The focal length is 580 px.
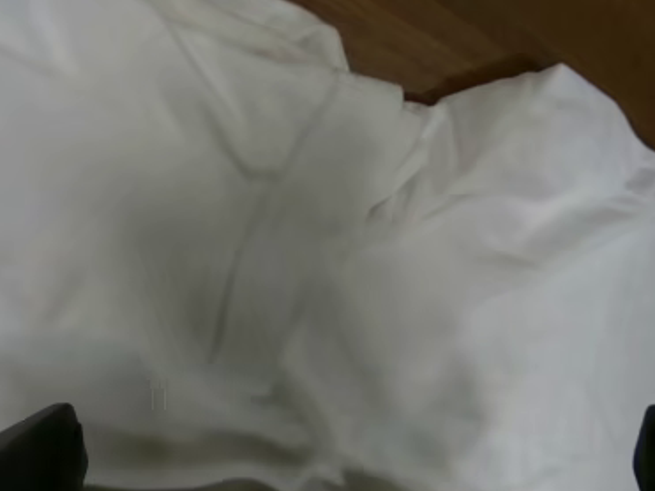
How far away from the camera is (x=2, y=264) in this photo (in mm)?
134

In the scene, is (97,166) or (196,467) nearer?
(97,166)

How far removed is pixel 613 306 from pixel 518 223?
0.106 meters

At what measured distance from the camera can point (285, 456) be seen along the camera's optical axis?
0.193m

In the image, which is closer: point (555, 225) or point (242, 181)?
point (242, 181)

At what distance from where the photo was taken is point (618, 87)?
0.275 m

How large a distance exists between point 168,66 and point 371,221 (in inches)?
3.28

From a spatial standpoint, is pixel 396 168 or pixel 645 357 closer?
pixel 396 168

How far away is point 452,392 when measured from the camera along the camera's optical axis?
240 millimetres

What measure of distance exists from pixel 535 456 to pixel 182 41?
0.256 meters

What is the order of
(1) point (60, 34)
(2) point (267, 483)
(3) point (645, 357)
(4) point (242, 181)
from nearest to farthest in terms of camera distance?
(1) point (60, 34) < (4) point (242, 181) < (2) point (267, 483) < (3) point (645, 357)

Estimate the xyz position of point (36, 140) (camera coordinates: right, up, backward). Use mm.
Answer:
(-67, 24, -135)

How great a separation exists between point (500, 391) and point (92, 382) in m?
0.181

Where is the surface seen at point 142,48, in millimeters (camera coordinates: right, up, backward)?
(-46, 49, -144)

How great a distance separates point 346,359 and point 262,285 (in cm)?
4.9

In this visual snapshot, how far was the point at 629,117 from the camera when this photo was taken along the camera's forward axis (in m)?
0.286

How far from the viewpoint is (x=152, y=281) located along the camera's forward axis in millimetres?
148

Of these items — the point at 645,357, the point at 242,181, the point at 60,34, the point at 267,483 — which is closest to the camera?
the point at 60,34

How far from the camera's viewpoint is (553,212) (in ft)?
0.852

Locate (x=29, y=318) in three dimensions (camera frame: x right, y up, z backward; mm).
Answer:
(-68, -17, -137)

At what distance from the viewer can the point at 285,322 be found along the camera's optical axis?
0.179m

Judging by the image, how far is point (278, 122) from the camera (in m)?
0.164

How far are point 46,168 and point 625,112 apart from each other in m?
0.267
